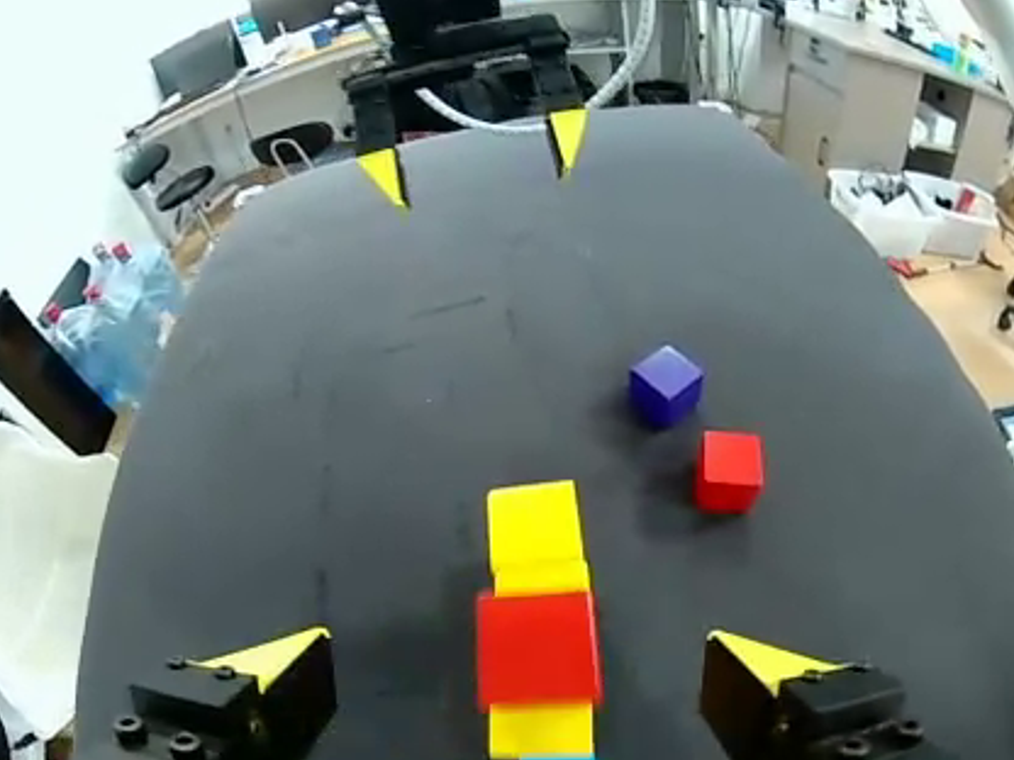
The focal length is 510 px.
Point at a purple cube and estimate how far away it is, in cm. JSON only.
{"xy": [664, 381], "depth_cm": 27.2}
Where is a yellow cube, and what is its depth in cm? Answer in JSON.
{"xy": [522, 731], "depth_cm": 13.5}
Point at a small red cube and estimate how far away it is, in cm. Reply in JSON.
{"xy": [732, 454], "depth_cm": 24.3}
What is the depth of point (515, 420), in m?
0.31
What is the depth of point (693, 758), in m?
0.19
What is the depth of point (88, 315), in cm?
128.6
